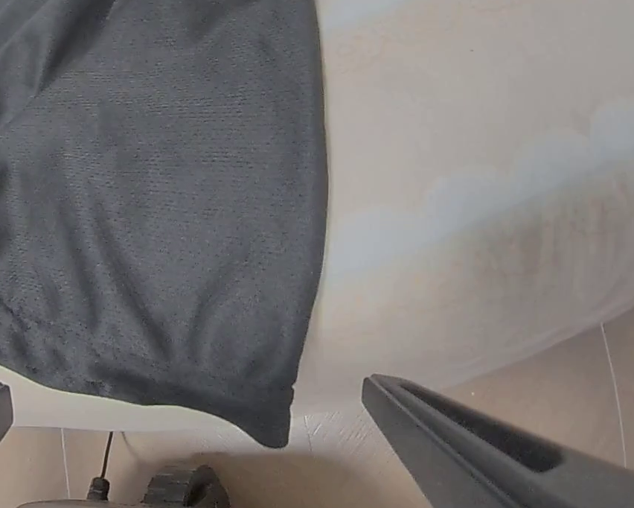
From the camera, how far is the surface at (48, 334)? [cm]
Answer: ~10.9 cm.
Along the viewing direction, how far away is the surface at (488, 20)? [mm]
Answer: ~116 mm.
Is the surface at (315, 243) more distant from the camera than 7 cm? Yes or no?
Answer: Yes.
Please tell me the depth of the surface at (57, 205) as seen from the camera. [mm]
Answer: ~115 mm.
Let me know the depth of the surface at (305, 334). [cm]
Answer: ~10.7 cm.
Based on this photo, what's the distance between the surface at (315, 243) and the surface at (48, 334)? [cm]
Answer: ~9.3 cm.
